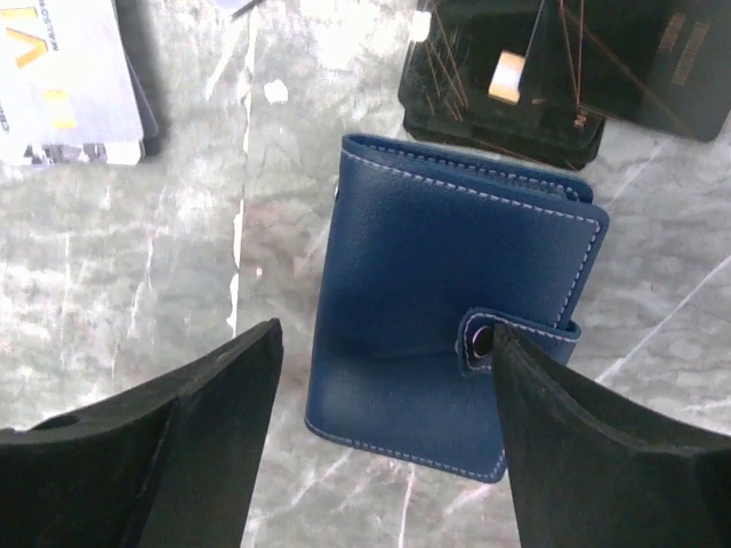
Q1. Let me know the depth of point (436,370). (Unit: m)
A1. 0.152

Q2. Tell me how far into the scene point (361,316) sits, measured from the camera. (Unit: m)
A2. 0.150

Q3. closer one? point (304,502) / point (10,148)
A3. point (10,148)

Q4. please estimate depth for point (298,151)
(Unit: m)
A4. 0.156

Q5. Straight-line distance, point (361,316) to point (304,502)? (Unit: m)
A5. 0.116

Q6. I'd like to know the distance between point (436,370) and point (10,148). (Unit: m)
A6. 0.157

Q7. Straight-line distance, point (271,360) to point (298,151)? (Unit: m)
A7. 0.064

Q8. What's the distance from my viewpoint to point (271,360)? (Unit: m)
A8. 0.141

